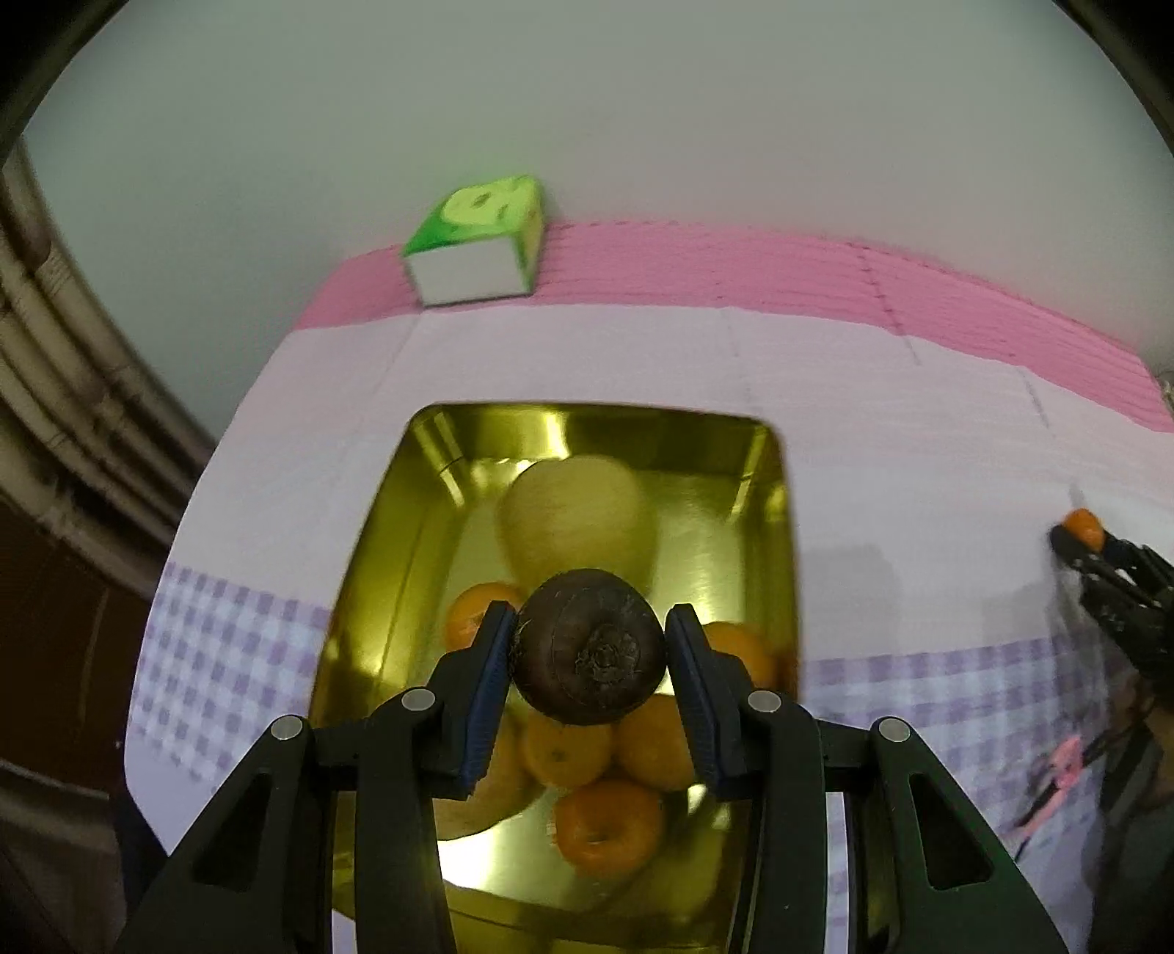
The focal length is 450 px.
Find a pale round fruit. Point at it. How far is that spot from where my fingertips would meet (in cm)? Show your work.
Where the fingertips would meet: pixel (587, 615), depth ≈ 13.1 cm
Pale round fruit: pixel (580, 511), depth ≈ 15.1 cm
Ahead = object depth - fingertip depth = 15.1 - 13.1 = 2.0 cm
Right of the fingertips ≈ -0.2 cm
Down from the fingertips ≈ -3.0 cm
Total distance = √(ahead² + right² + down²) = √(2.0² + (-0.2)² + (-3.0)²) = 3.6 cm
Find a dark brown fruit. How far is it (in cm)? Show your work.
Pixel: (588, 641)
Opposite edges: (525, 698), (644, 600)
Size in pixels = √((644 - 525)² + (698 - 600)²) = 154 px
True size ≈ 3.9 cm
Distance = focal length × true size / size in pixels = 450 × 3.9 / 154 = 11.4 cm
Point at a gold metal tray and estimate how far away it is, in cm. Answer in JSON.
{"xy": [711, 472], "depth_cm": 22.4}
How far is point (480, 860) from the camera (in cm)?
13.3
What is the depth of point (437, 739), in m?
0.07
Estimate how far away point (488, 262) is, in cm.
30.3
